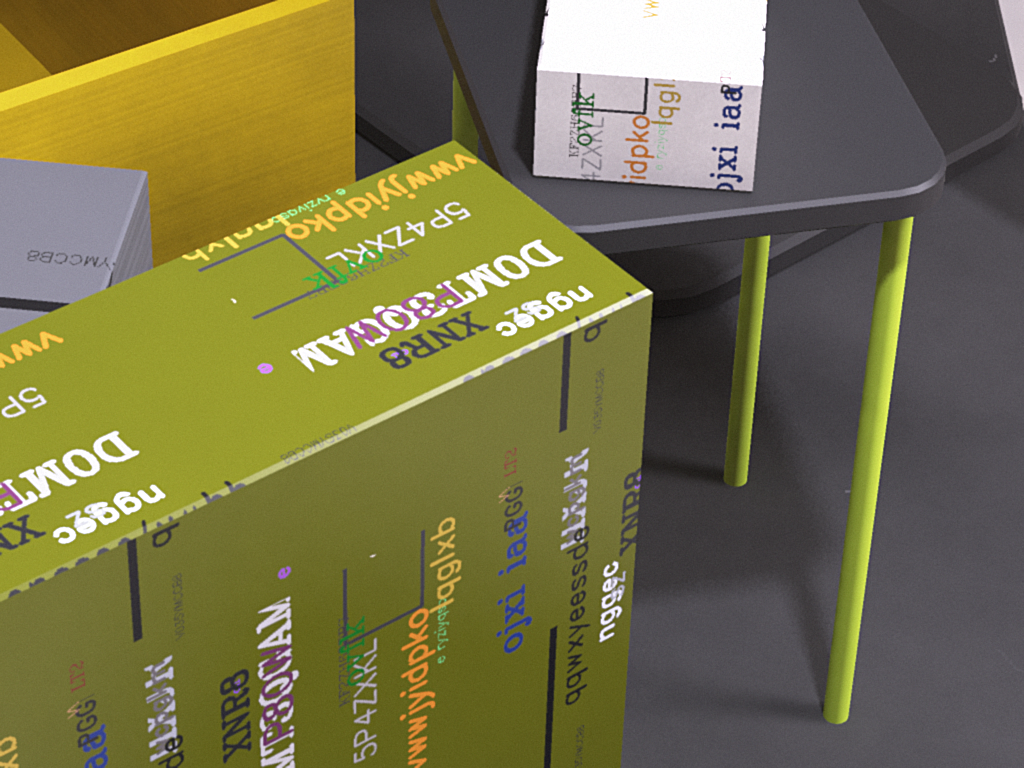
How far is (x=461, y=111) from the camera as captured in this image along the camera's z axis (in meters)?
0.757

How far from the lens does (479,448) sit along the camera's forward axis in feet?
1.891

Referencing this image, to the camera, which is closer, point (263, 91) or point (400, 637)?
point (400, 637)

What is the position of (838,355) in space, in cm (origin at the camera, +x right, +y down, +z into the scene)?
(9.1, -0.8, 89.7)

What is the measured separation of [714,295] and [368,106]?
13.1 cm

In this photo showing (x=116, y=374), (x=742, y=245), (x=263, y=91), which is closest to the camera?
(x=116, y=374)

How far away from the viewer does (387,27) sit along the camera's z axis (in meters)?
1.002

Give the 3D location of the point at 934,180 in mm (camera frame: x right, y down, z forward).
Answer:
(89, -43, 678)

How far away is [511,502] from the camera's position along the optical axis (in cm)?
59.1

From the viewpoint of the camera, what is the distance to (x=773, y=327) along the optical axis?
906 millimetres

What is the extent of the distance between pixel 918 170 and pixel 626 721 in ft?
0.575

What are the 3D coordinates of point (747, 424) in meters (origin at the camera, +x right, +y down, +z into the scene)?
(0.062, 0.011, 0.840)

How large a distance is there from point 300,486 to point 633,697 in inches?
10.12

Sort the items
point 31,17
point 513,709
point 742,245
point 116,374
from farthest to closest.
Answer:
point 31,17 > point 742,245 > point 513,709 > point 116,374

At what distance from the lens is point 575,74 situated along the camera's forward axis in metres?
0.656

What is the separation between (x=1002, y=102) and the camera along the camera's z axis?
3.212 ft

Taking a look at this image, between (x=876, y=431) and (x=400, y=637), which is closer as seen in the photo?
(x=400, y=637)

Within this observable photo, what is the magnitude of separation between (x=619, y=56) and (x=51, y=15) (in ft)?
1.166

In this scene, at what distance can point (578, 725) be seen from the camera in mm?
645

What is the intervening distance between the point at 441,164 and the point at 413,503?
75 mm

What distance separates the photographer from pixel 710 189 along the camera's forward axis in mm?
672

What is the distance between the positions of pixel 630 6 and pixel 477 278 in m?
0.111
